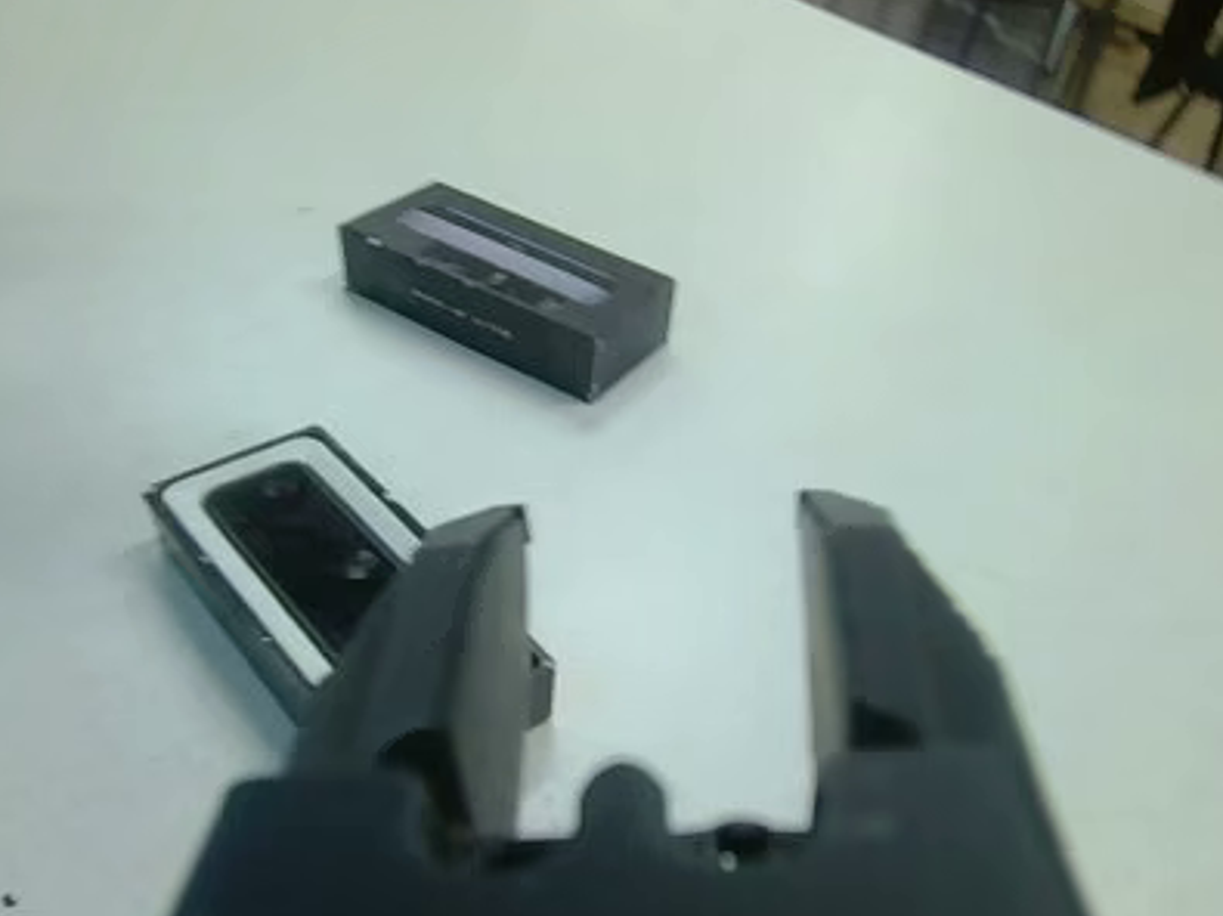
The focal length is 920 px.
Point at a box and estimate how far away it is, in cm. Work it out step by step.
Position in the image: (490, 280)
Endpoints: (347, 223), (653, 349)
Span in the image = √((653 − 347)² + (349 − 223)²) = 331 px
True span ≈ 11.7 cm
Distance = focal length × true span ÷ span in the image = 920 × 11.7 ÷ 331 = 32.5 cm
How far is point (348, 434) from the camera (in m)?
0.285
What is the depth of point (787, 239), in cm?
42.5
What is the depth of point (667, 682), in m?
0.234
